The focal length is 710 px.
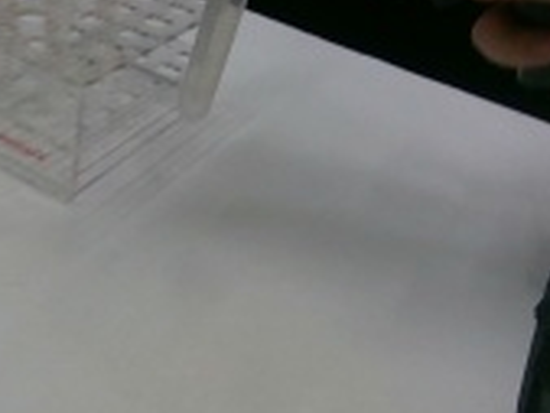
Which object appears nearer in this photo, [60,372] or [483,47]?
[60,372]

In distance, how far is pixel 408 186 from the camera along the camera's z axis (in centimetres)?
45.5

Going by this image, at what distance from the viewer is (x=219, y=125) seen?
461 mm

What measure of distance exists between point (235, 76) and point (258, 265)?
20.1 cm

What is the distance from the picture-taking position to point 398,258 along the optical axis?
1.296 ft

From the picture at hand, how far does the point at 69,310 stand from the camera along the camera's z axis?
0.30 m

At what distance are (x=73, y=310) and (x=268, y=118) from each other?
22.4 centimetres

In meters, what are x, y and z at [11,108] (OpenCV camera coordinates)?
(-0.136, -0.052, 0.353)

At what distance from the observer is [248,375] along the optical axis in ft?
0.99

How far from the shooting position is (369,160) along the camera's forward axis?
1.541ft

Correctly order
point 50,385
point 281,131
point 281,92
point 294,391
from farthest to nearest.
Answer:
point 281,92, point 281,131, point 294,391, point 50,385

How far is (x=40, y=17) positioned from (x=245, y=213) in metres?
0.15

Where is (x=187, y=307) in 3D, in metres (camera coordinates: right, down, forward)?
(-0.041, 0.047, 0.324)

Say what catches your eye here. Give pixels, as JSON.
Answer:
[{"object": "clear tube rack", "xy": [89, 79]}]

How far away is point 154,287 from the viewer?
32.7cm

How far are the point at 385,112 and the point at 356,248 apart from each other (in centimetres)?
16.2

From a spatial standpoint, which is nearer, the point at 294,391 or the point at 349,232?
the point at 294,391

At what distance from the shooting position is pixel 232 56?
1.785ft
